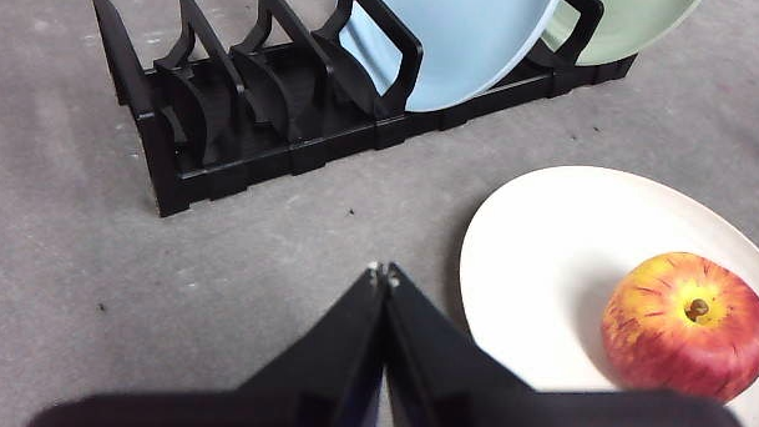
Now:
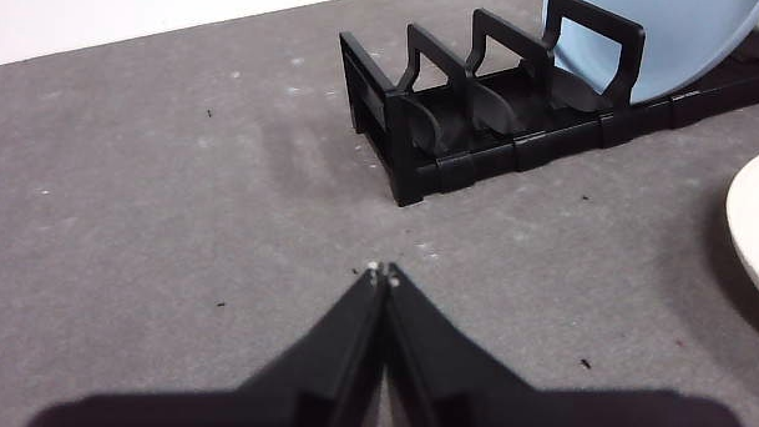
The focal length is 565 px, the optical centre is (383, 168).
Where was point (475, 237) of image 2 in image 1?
[239, 260]
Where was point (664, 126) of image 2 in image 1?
[435, 128]
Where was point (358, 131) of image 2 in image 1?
[120, 102]
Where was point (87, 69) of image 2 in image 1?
out of view
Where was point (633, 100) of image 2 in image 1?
[408, 109]
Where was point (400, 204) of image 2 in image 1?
[163, 213]
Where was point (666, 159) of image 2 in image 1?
[429, 167]
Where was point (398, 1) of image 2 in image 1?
out of view
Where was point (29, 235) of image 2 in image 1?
out of view
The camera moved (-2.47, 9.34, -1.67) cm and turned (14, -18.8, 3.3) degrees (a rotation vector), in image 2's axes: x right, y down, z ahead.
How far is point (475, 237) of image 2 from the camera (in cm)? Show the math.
In image 1: (239, 260)
Lens distortion: small
With the camera's turn undone = (239, 260) rotated by (-14, 18.8, -3.3) degrees = (435, 410)
Disparity in y = 410 - 237 = 173 px
Pixels from centre = 410 - 168 = 242 px
Depth = (focal length × move down - pixels from centre × move ahead) / disparity = (565 × 9.34 - 242 × (-1.67)) / 173 = (5277.1 - (-404.14)) / 173 = 5681.24 / 173 = 32.8 cm
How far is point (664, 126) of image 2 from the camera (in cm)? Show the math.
In image 1: (435, 128)
Lens distortion: small
With the camera's turn undone = (435, 128) rotated by (-14, 18.8, -3.3) degrees = (640, 262)
Disparity in y = 262 - 126 = 136 px
Pixels from centre = 262 - 168 = 94 px
Depth = (focal length × move down - pixels from centre × move ahead) / disparity = (565 × 9.34 - 94 × (-1.67)) / 136 = (5277.1 - (-156.98)) / 136 = 5434.08 / 136 = 40.0 cm
